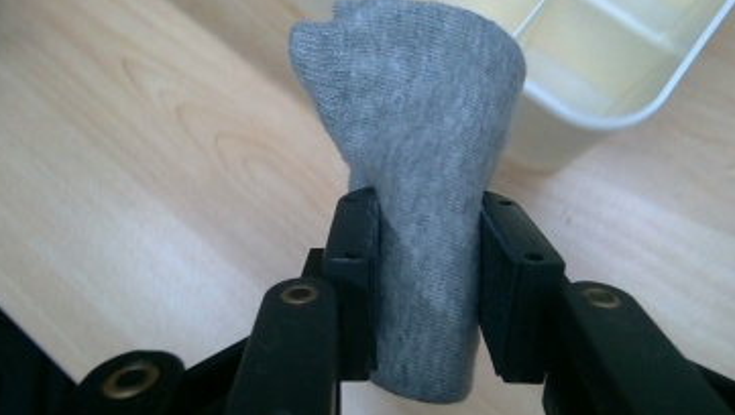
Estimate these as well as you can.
Depth of the rolled grey sock seen at <420, 182> from the viewer? A rough figure will do. Answer: 9 centimeters
What's the distance from my viewpoint to the spot at pixel <239, 328>? A rough figure will do. Answer: 22 centimeters
Please report the distance between the lens and the spot at pixel <314, 3>. A rough figure will do. Answer: 24 centimeters
The spot at pixel <208, 346> nearer to the lens than the spot at pixel <546, 312>? Write 1 for yes and 0 for no. Answer: 0
Camera distance of the spot at pixel <292, 267>? A rough figure will do. Answer: 22 centimeters
I want to know how far the spot at pixel <39, 293> is from the camera. A rough figure will do. Answer: 24 centimeters
How far is the spot at pixel <3, 49> from where the picture was taken? A rough figure will do. Answer: 27 centimeters
